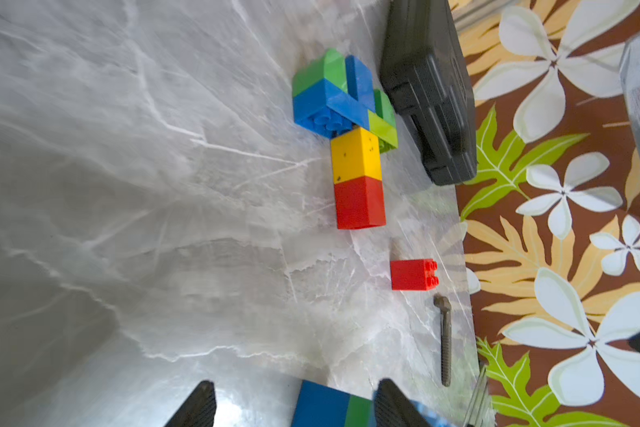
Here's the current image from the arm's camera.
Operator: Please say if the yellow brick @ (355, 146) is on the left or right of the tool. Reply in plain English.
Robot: Going by the photo, right.
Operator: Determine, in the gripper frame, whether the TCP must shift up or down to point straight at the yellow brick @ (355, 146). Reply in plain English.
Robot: Move up.
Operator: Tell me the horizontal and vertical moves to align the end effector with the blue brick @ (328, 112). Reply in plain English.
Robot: Jog 1 in right and 3 in up.
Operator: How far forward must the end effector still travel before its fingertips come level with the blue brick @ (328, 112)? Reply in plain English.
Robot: 7 in or so.
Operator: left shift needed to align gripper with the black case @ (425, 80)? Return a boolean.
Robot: False
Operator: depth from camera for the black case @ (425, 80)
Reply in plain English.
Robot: Maybe 13 in.
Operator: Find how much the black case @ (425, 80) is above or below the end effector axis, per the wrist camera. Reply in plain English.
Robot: It's 4 in up.
